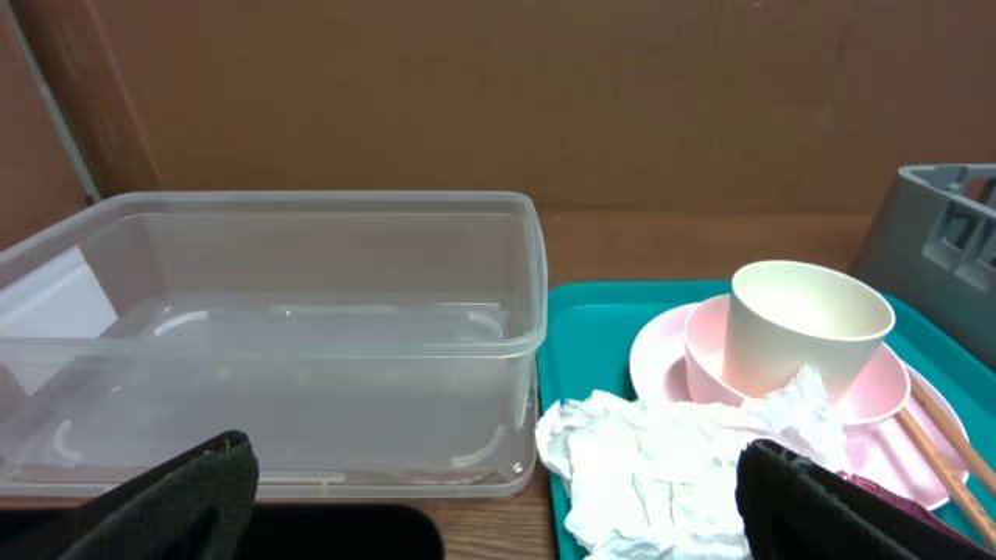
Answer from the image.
The teal tray @ (599, 310) vs. the small white cup: which is farther from the gripper fingertips? The teal tray.
If the robot moves its gripper to the right, does the gripper move away from the pink bowl @ (876, 395)? (Y/N) N.
in the image, relative to the round pale pink plate @ (887, 459), is the teal tray @ (599, 310) left or right? Left.
What vertical direction in the picture is the teal tray @ (599, 310) from the pink bowl @ (876, 395), up or down? Up.
Is the pink bowl @ (876, 395) supposed to come closer to the camera or go farther from the camera to get to the teal tray @ (599, 310)? Farther.
